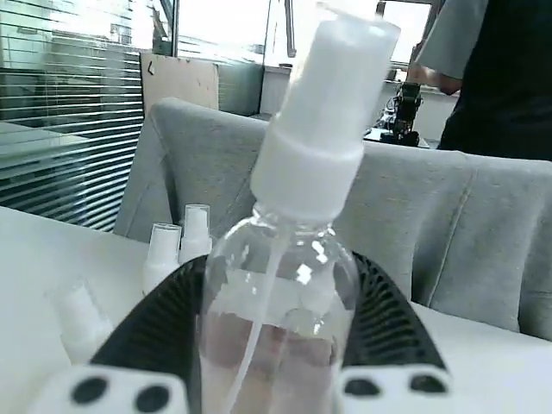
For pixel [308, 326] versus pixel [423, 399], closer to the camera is pixel [423, 399].
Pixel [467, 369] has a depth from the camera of 37.6cm.
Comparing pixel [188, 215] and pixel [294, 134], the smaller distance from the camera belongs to pixel [294, 134].
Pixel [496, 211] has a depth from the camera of 39.1cm.
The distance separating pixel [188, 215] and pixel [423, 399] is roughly 22.9cm.
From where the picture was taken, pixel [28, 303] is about 40.1cm away.
